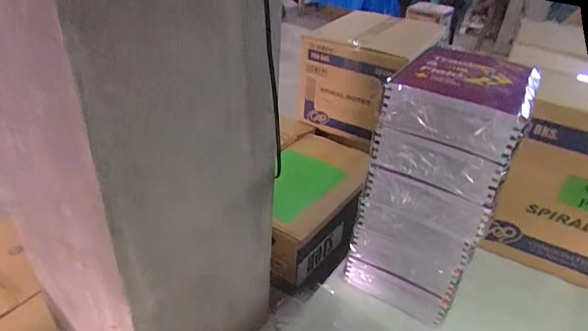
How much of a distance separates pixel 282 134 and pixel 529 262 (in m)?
0.75

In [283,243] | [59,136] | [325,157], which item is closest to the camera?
[59,136]

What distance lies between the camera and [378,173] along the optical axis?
0.55 meters

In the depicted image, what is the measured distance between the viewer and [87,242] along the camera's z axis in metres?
0.44

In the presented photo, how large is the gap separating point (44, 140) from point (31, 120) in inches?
0.81

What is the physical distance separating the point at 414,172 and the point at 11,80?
0.44 metres

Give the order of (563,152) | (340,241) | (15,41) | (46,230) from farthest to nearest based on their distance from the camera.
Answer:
(340,241) > (563,152) > (46,230) > (15,41)

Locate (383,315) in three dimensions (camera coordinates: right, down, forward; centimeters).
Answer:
(13.5, 22.6, 62.1)

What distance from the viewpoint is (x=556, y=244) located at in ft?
2.16

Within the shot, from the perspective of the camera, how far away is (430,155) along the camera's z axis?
513mm

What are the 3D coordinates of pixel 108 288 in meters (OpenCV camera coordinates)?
(-0.206, 0.137, 0.460)

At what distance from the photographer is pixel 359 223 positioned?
594 mm

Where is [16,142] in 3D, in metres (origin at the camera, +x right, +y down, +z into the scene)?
(-0.284, -0.023, 0.423)

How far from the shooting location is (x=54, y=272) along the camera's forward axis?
0.56 meters

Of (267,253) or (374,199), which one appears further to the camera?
(267,253)

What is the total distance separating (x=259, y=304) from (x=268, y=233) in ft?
0.40

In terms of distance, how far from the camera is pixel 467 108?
18.03 inches

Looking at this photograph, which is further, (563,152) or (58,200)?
(563,152)

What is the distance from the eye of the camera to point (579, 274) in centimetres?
66.5

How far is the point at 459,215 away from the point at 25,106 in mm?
475

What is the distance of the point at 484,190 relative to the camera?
18.67 inches

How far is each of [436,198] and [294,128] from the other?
2.543 ft
